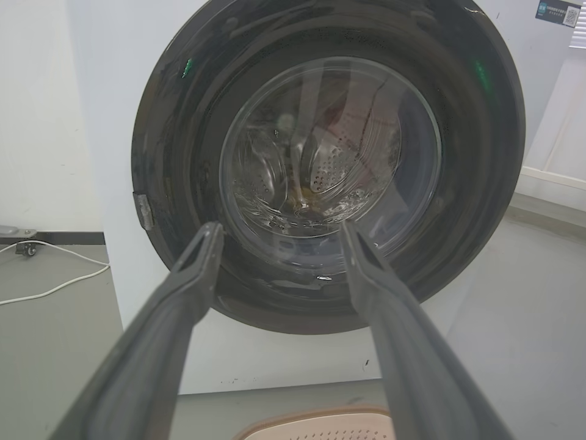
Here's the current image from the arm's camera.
Operator: Give me the range from the camera to point <584, 266>.
Robot: About 44.5 inches
Operator: Work out how far point <386, 79> is from the camera's viewpoint.
Robot: About 14.1 inches
Operator: please estimate depth for point <528, 50>
Robot: About 14.6 inches
Operator: Need depth of point <251, 401> from the camera.
Robot: About 24.1 inches
